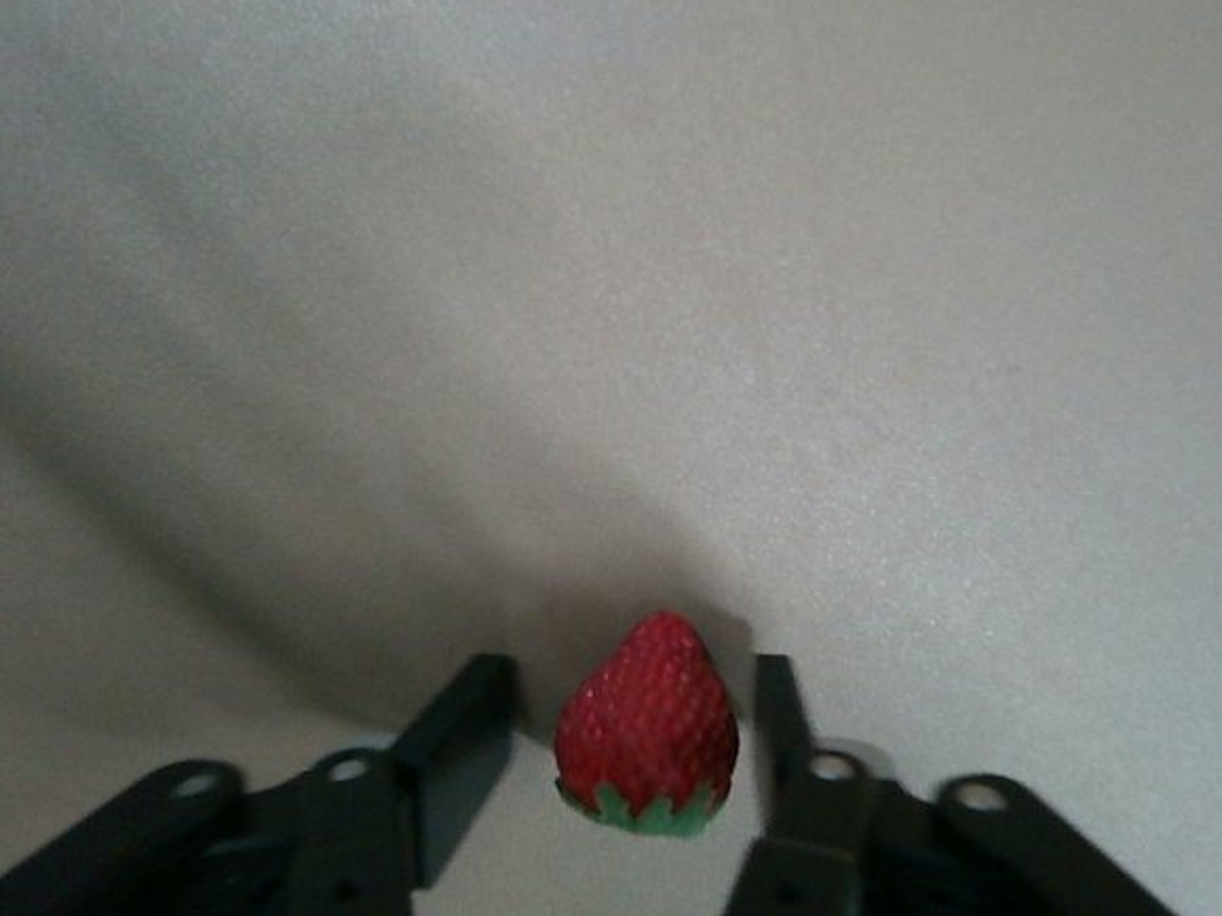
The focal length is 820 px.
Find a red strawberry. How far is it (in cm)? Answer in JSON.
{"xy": [644, 741], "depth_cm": 12.5}
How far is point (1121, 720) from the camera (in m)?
0.175
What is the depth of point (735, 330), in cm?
14.9
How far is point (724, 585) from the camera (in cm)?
15.5
